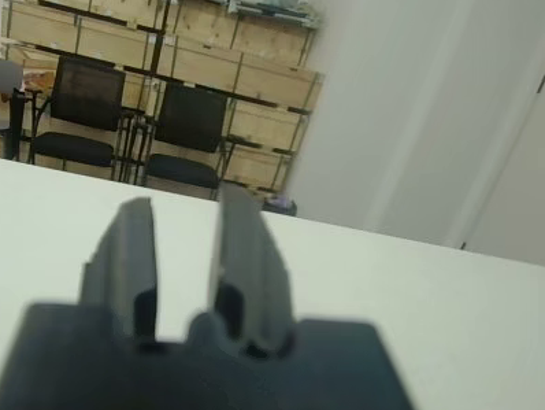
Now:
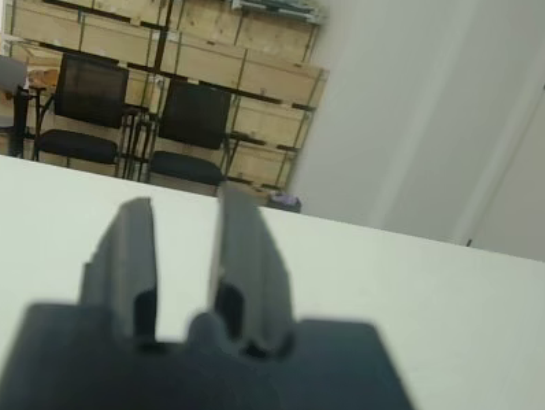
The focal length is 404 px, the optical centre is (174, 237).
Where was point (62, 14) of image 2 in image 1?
[58, 17]
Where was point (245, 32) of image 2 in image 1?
[241, 36]
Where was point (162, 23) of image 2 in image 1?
[158, 27]
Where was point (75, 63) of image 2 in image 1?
[72, 66]
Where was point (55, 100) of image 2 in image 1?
[51, 103]
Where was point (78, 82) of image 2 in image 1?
[74, 85]
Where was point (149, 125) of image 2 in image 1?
[146, 128]
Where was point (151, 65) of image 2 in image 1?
[147, 68]
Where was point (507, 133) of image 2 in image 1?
[500, 137]
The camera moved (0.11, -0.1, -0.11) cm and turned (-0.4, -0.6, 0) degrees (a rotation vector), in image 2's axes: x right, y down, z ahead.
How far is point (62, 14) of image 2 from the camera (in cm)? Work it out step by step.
In image 1: (58, 17)
Lens distortion: small
Without the rotation = (58, 17) rotated by (0.4, 0.6, 0) degrees = (62, 14)
Disparity in x = 62 - 62 = 0 px, too small to triangulate
Depth ≈ 258.3 cm
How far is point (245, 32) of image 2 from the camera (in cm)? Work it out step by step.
In image 1: (241, 36)
Lens distortion: small
Without the rotation = (241, 36) rotated by (0.4, 0.6, 0) degrees = (246, 32)
Disparity in x = 246 - 245 = 1 px, too small to triangulate
Depth ≈ 262.7 cm
